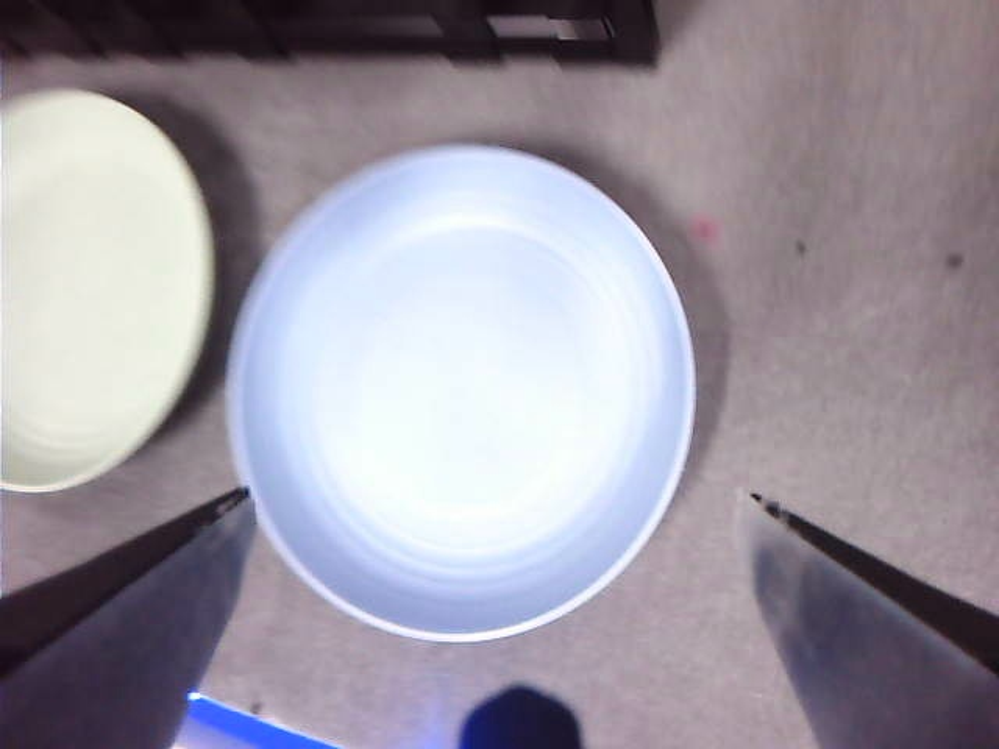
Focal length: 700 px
Prompt: Give me the width of the blue plate at column 461, row 392, please. (in inches)
Response: 7.9 inches

Prompt: Quick one: depth of the rack at column 389, row 30? (in inches)
Response: 12.2 inches

Prompt: How far off is the rack at column 389, row 30 from the green plate at column 85, row 289? (in inches)
Response: 8.2 inches

